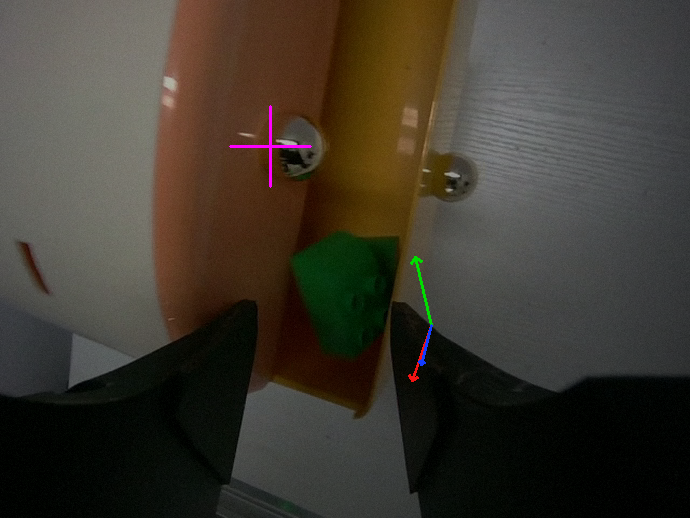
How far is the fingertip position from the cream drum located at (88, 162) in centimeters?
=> 8.4
